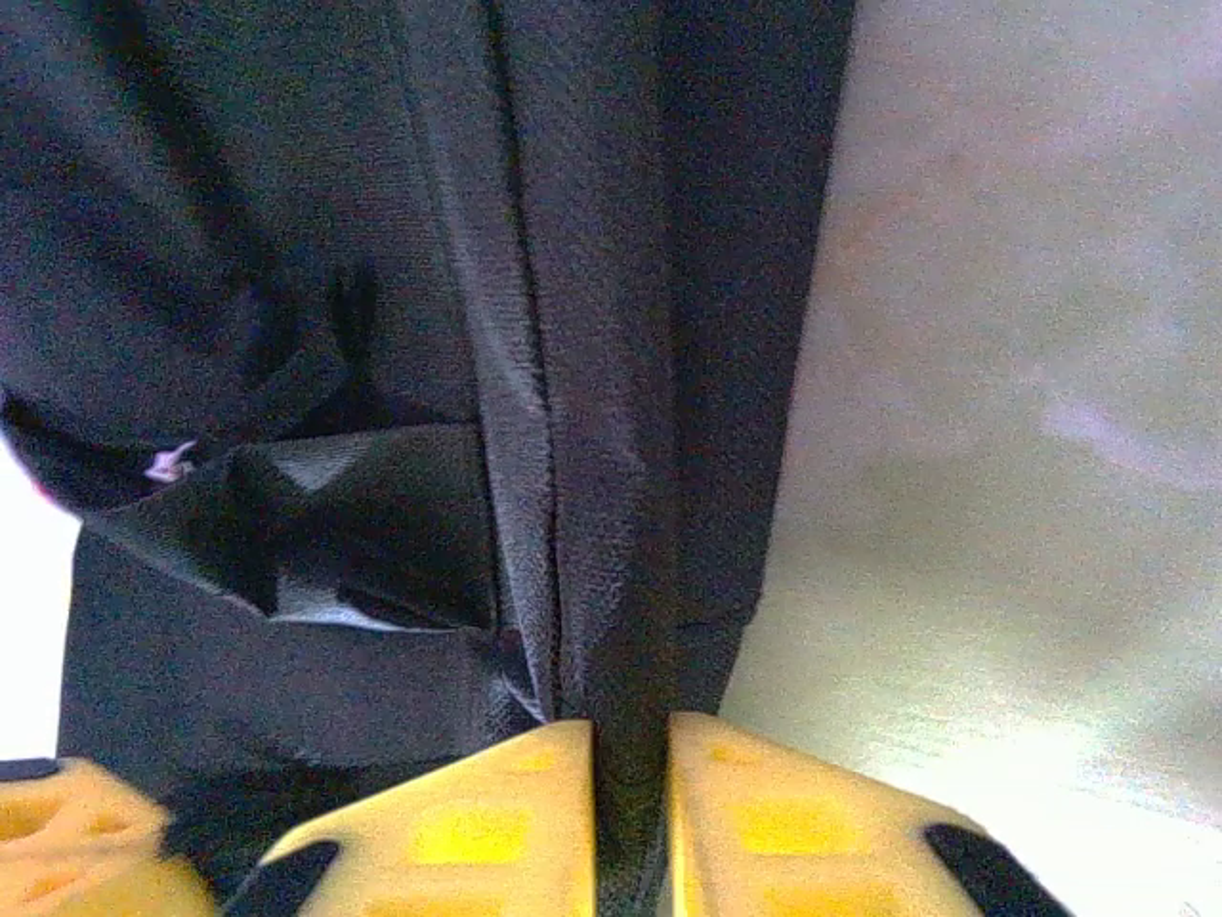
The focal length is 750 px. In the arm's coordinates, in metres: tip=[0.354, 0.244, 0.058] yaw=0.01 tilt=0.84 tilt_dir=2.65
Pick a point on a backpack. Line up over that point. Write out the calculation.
Backpack: at (631, 574)
Where the gripper would land: (630, 751)
Offset right in the image ~ 0.003 m
Offset up in the image ~ 0.024 m
Image right, in the arm's axes = (cos(yaw), sin(yaw)) = (cos(0.01), sin(0.01)) = (1.000, 0.010)
Image up, in the arm's axes = (-sin(yaw), cos(yaw)) = (-0.010, 1.000)
Move = offset right * image right + offset up * image up = 0.003 * (1.000, 0.010) + 0.024 * (-0.010, 1.000) = (0.003, 0.024) m
Target = tip + move = (0.354, 0.244) + (0.003, 0.024) = (0.357, 0.268) m
Distance to move = sqrt(0.003**2 + 0.024**2) = 0.024 m
Lined up to begin with (within 0.02 m)? 0.024 >= 0.02, so no
